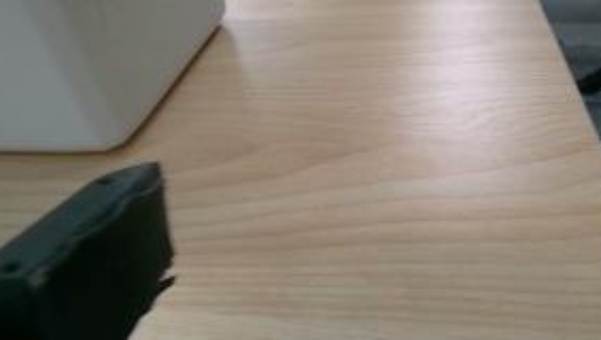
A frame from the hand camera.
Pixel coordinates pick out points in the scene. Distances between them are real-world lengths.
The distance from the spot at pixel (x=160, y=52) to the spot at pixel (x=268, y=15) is 4.1 inches.
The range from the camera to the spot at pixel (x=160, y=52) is 9.5 inches.
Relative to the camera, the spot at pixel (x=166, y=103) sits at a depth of 9.9 inches.
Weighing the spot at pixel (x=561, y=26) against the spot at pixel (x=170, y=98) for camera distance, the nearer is the spot at pixel (x=170, y=98).
